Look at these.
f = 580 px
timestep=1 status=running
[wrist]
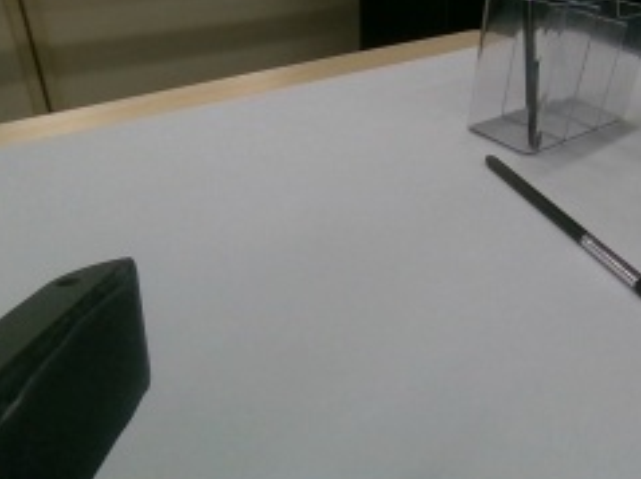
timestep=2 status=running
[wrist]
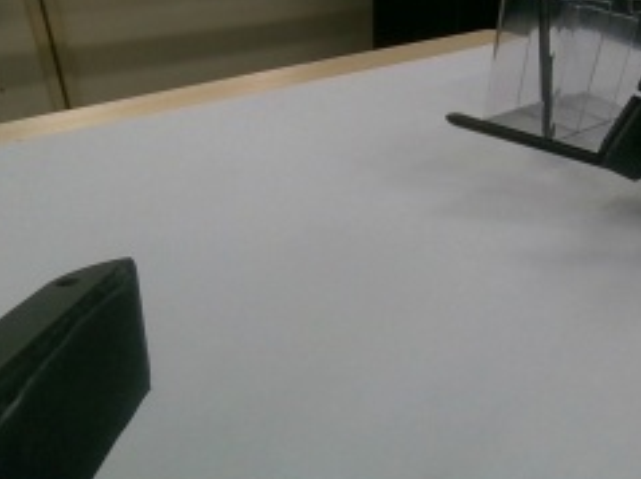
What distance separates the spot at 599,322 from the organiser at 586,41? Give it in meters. 0.212 meters
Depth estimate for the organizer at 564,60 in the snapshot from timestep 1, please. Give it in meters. 0.359 meters
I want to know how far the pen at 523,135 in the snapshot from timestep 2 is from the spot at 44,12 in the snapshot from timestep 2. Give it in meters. 1.330 meters
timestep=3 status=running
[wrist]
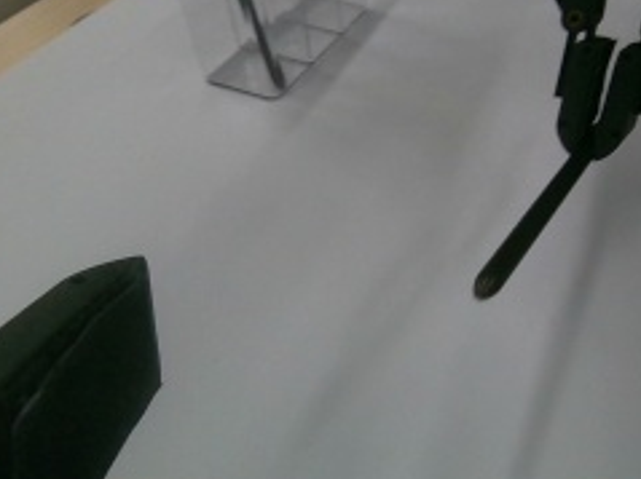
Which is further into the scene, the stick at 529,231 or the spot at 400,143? the spot at 400,143
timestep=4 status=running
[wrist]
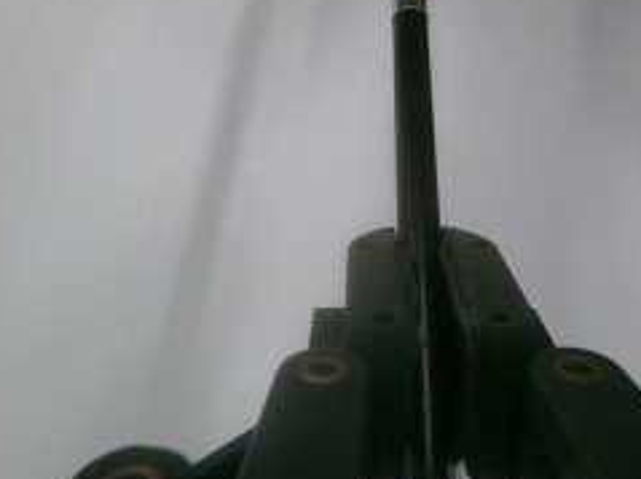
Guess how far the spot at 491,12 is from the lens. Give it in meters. 0.218 meters
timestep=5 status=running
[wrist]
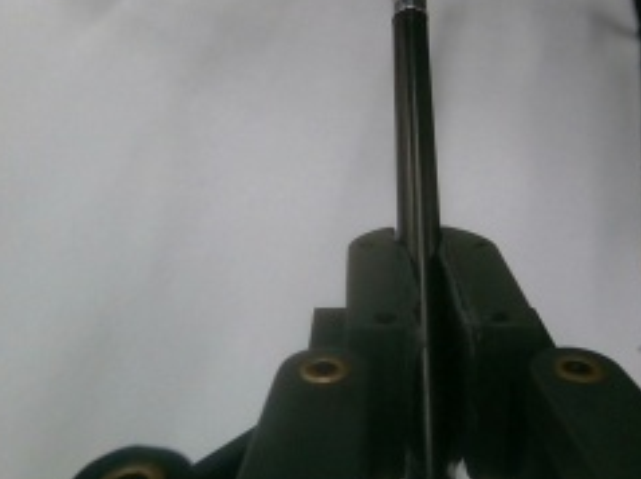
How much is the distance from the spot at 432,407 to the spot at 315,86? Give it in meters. 0.218 meters
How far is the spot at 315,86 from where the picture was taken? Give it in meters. 0.277 meters
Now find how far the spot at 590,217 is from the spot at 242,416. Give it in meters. 0.175 meters
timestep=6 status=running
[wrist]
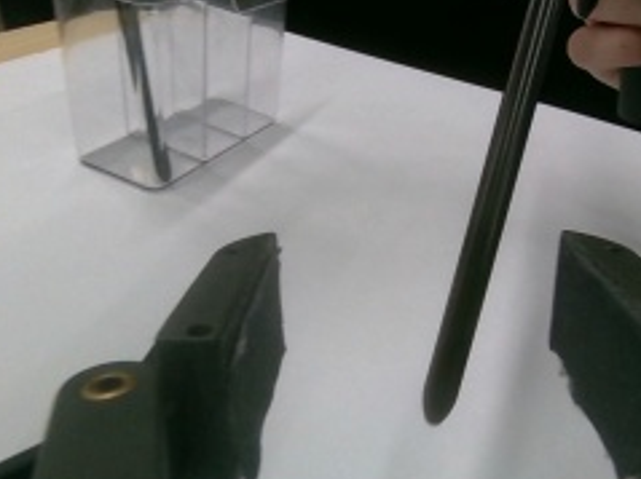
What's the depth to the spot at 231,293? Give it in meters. 0.087 meters
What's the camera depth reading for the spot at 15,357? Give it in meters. 0.223 meters
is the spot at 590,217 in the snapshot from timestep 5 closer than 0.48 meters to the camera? yes
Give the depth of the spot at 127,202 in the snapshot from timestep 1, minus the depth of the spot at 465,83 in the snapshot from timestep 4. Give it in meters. 0.129 meters
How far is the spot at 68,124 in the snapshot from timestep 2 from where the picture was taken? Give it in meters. 0.482 meters
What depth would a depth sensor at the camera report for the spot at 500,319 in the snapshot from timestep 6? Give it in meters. 0.271 meters
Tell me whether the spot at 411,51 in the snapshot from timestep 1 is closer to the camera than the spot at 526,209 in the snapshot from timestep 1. no
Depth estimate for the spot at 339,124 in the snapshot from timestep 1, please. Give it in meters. 0.427 meters
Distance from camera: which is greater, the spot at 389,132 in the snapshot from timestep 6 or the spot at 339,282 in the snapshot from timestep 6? the spot at 389,132 in the snapshot from timestep 6
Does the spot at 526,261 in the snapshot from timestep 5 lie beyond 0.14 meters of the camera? yes
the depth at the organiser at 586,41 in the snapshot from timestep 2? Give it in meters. 0.370 meters
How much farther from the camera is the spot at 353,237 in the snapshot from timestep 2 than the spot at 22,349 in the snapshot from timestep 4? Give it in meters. 0.151 meters
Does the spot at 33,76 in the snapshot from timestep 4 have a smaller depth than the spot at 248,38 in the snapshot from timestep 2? yes
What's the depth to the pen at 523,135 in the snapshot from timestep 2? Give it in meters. 0.339 meters
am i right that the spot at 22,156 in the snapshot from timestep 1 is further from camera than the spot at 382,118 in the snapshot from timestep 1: no
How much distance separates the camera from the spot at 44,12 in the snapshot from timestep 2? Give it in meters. 1.350 meters
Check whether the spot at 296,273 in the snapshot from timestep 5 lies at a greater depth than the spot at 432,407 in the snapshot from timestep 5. yes
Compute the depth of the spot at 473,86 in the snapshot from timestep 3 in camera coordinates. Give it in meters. 0.354 meters
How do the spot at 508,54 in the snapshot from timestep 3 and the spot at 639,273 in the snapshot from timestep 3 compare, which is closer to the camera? the spot at 639,273 in the snapshot from timestep 3
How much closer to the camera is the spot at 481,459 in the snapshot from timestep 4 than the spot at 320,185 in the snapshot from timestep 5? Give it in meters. 0.164 meters
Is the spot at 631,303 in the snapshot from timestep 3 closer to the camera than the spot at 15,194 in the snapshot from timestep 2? yes
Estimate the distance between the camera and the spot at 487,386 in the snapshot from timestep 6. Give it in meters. 0.236 meters
